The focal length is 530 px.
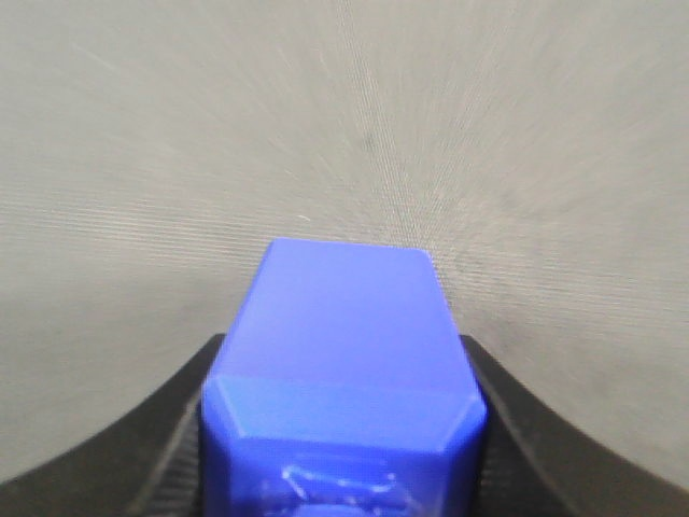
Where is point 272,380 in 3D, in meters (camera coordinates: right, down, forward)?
(-0.011, 0.022, 0.082)

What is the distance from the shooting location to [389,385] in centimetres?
8.3

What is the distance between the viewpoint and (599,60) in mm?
293

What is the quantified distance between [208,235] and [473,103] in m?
0.162

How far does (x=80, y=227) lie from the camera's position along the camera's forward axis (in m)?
0.291

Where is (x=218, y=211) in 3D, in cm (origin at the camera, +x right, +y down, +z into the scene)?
(-6.9, -1.5, 29.2)

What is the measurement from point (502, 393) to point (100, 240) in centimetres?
25.7

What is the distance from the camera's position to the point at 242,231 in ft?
0.959

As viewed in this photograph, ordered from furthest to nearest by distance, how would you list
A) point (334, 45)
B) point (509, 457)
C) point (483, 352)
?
point (334, 45)
point (483, 352)
point (509, 457)

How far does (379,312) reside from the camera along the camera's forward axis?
0.347ft

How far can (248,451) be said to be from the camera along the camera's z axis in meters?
0.078

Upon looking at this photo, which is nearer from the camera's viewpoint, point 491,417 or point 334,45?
point 491,417

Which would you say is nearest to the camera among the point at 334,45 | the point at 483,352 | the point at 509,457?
the point at 509,457

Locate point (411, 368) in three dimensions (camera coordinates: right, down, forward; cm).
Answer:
(1.1, 2.2, 8.9)

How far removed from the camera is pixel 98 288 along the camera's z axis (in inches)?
11.46

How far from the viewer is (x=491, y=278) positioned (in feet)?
0.966

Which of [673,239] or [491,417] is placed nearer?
[491,417]

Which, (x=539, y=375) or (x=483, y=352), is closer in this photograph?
(x=483, y=352)

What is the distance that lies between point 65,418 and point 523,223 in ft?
0.893

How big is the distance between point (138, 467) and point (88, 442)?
1.4 centimetres

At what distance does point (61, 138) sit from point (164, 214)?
6.8 cm

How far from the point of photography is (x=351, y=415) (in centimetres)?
8.0

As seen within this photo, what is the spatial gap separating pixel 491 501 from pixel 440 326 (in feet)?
0.108
